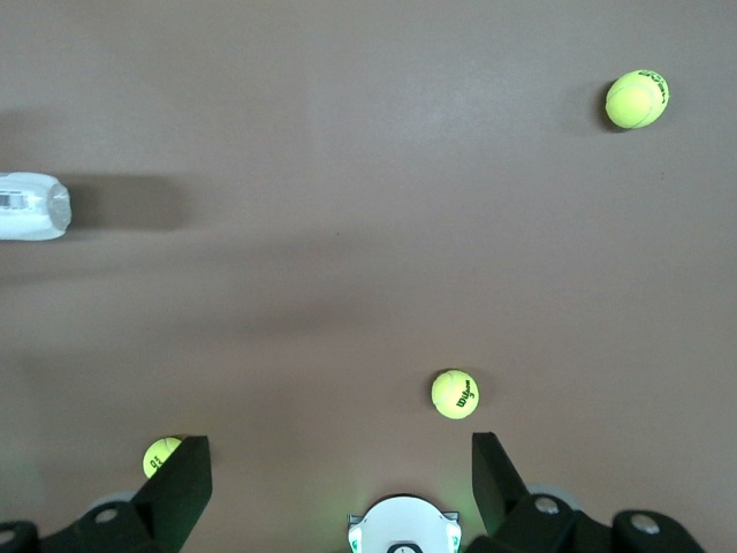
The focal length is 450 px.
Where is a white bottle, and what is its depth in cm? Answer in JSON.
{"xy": [35, 201], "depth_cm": 55.9}
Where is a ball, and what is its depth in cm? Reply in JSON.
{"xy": [638, 95], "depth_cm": 52.5}
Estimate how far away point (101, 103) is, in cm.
59.6
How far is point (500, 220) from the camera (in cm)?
62.3
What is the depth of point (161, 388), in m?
0.706
